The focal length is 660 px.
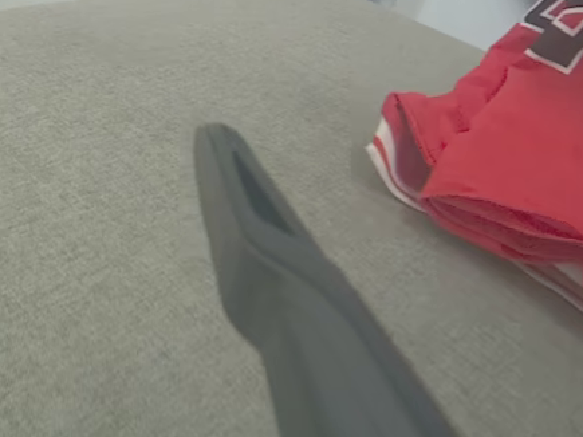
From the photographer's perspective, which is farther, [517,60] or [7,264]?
[517,60]

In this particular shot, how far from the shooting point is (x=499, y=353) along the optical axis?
28.0 centimetres

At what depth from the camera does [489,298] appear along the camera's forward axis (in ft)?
0.999

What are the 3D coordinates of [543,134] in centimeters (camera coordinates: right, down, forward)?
(11.0, -4.0, 33.7)

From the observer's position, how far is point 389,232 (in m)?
0.313

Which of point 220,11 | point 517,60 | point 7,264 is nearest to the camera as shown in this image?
point 7,264

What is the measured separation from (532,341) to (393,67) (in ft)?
0.780

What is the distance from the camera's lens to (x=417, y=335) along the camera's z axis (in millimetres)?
268

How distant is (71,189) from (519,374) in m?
0.176

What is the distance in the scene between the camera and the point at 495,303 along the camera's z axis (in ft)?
0.994

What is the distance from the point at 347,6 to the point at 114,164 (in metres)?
0.360

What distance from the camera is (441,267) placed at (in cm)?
30.7

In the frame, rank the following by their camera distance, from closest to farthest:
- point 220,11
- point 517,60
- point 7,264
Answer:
point 7,264 → point 517,60 → point 220,11

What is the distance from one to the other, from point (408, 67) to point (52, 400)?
0.367 m

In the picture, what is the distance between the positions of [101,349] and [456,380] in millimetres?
123

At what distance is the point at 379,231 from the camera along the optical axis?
310mm

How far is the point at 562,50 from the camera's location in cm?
36.9

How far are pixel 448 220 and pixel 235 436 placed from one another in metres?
0.158

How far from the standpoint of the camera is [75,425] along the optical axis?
186 mm

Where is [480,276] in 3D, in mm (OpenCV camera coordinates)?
(74, 22, 312)

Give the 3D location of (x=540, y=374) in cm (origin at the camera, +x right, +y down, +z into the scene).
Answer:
(8.5, 5.4, 28.2)
